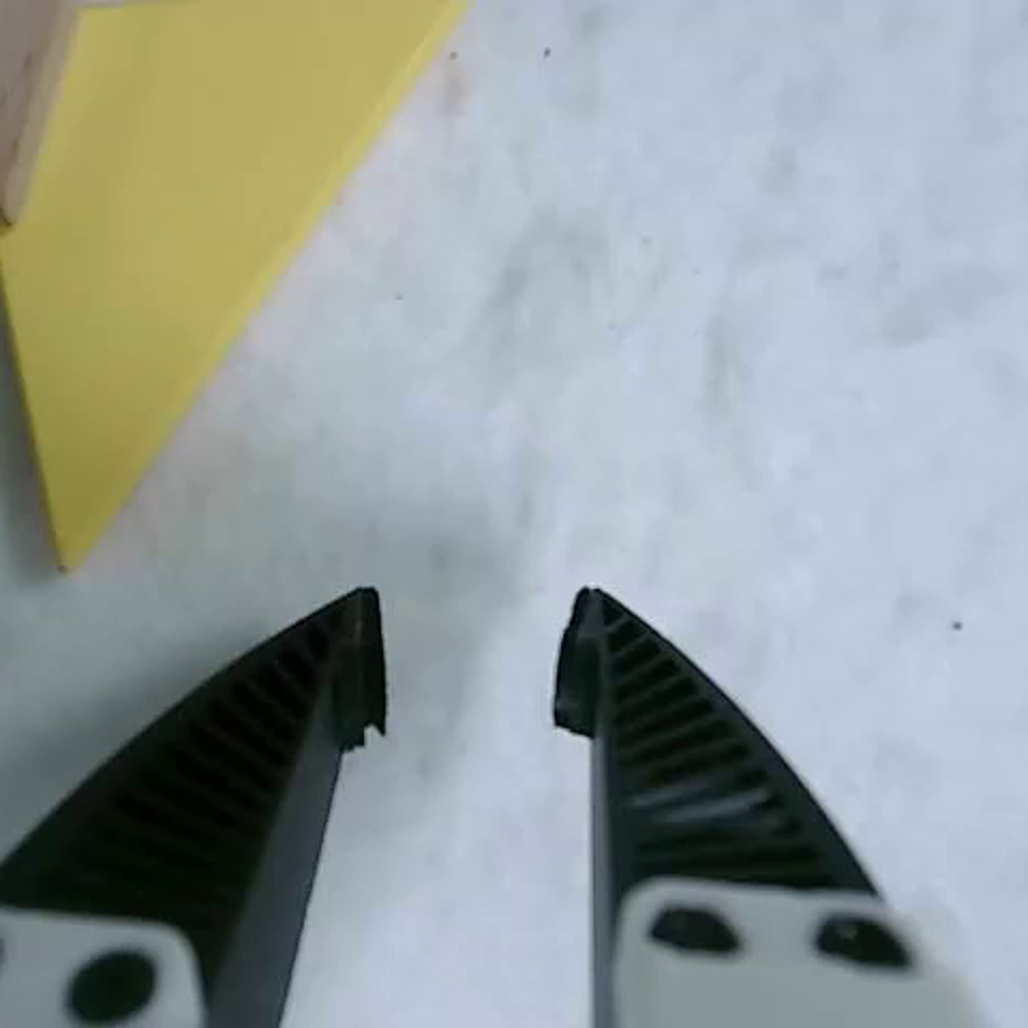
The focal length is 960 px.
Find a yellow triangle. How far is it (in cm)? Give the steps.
Pixel: (210, 123)
Opposite edges: (47, 135), (266, 285)
Size in the image = sqrt((266 - 47)**2 + (285 - 135)**2) = 265 px
Physical size ~ 3.2 cm
Distance from the camera = focal length * physical size / size in the image = 960 * 3.2 / 265 = 11.6 cm
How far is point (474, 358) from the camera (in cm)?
13.2
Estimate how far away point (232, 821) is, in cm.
9.1
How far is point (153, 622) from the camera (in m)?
0.12
